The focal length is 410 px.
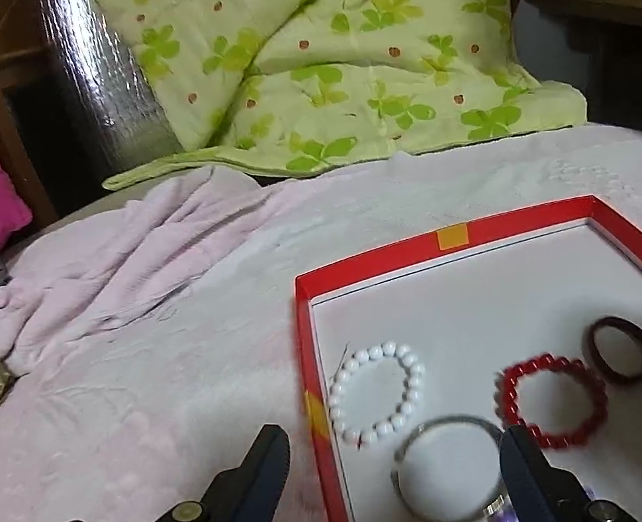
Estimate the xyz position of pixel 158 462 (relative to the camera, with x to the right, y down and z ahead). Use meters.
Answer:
(-0.120, 0.133, 0.243)

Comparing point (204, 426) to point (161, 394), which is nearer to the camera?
point (204, 426)

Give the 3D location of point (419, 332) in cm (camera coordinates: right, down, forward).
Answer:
(6.5, 4.7, 25.9)

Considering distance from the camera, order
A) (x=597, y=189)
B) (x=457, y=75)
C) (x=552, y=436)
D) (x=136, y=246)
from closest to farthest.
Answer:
(x=552, y=436) → (x=597, y=189) → (x=136, y=246) → (x=457, y=75)

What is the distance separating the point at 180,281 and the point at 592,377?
41.7 cm

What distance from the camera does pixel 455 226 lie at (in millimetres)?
306

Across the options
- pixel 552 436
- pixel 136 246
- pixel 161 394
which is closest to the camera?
pixel 552 436

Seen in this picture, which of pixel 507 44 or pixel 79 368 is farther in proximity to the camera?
pixel 507 44

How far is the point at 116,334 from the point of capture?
1.367ft

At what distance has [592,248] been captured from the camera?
0.913 ft

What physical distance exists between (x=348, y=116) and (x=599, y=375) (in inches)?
22.30

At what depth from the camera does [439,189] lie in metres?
0.438

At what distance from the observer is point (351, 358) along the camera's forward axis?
0.256m

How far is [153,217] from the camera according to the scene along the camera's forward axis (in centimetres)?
45.8

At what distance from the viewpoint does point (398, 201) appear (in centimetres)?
43.7

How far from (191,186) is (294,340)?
288 millimetres

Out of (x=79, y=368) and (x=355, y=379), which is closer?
(x=355, y=379)

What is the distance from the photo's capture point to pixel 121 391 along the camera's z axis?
0.320 m

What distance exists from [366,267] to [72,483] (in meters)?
0.300

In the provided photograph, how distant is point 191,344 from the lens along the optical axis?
343 millimetres

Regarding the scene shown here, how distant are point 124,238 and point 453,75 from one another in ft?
1.933

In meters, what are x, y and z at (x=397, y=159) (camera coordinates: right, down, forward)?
(0.097, -0.136, 0.526)

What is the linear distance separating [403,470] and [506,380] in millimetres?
77
